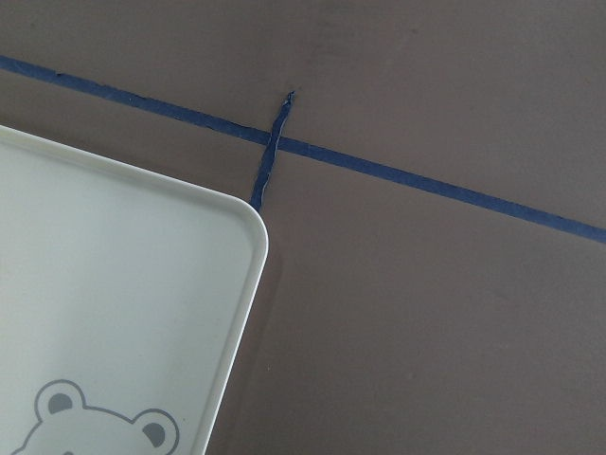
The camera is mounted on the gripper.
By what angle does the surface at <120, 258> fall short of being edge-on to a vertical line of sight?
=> About 90°
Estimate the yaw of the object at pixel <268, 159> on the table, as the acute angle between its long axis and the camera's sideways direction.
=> About 74°
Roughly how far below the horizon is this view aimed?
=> About 86°
